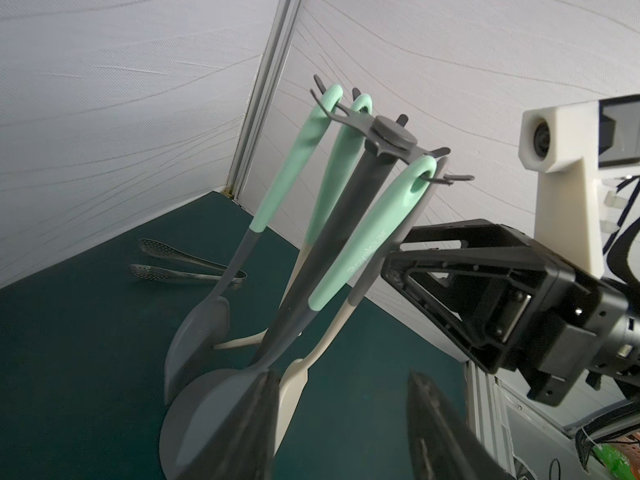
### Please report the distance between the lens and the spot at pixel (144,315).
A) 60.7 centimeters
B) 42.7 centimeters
B

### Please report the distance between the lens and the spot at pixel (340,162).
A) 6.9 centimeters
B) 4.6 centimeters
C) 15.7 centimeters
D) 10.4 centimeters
C

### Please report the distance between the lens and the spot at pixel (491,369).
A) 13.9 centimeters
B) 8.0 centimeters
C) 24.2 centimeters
A

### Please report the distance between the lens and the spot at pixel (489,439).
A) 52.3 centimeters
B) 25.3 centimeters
A

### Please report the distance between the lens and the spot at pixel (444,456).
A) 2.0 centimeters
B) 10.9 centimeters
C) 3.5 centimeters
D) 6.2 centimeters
D

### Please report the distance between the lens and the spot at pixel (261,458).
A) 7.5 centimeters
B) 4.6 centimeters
A

